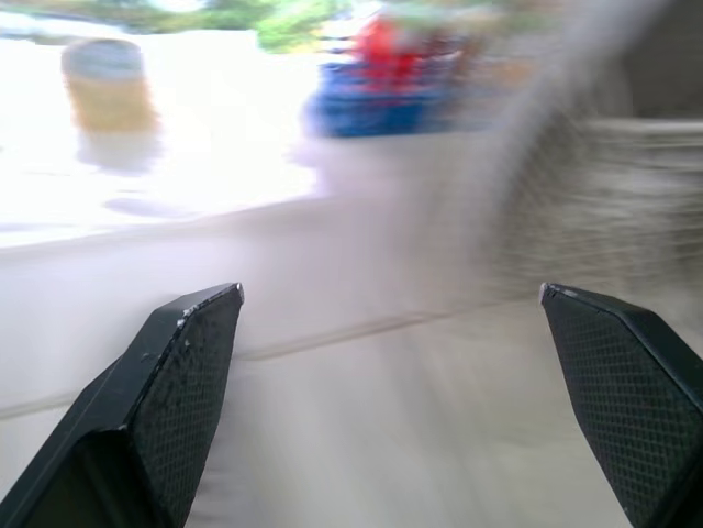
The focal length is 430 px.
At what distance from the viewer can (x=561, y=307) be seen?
0.095 m

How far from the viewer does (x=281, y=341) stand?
23.3 cm

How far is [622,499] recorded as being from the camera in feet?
0.234

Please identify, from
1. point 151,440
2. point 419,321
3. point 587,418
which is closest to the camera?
point 151,440

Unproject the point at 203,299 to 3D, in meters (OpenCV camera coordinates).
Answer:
(-0.028, 0.007, 0.082)

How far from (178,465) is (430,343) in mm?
202

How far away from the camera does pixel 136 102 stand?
0.980 ft

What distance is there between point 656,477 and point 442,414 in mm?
171

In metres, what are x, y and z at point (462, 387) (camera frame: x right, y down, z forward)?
(0.060, 0.069, 0.237)

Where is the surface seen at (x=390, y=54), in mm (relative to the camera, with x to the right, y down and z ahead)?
(28, -157, 329)

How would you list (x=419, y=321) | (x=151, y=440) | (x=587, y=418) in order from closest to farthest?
(x=151, y=440), (x=587, y=418), (x=419, y=321)

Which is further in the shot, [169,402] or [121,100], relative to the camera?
[121,100]

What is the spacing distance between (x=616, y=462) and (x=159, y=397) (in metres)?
0.074

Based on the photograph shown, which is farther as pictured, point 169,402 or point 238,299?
point 238,299

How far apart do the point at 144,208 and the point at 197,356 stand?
23.0 centimetres

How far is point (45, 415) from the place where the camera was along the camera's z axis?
18.8 cm

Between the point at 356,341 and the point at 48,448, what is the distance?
196 millimetres

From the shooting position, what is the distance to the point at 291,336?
0.779 ft

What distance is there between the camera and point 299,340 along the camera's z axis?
0.237 m

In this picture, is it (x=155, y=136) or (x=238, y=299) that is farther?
(x=155, y=136)

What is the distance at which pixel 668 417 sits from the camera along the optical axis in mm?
61

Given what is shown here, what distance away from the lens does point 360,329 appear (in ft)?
0.824
